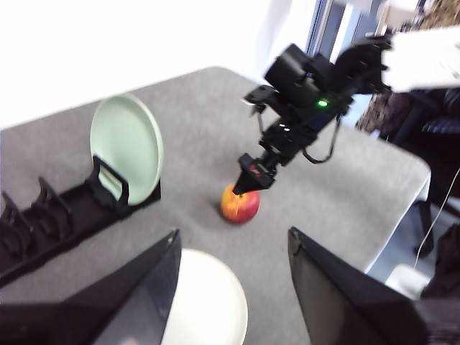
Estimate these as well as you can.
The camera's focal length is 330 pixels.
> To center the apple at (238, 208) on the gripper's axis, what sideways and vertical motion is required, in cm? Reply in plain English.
To center the apple at (238, 208) on the tool axis, the gripper moves 0.6 cm to the right and 19.0 cm down.
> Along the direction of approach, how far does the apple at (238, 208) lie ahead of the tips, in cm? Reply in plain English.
The gripper's remaining advance to be level with the apple at (238, 208) is 40.6 cm.
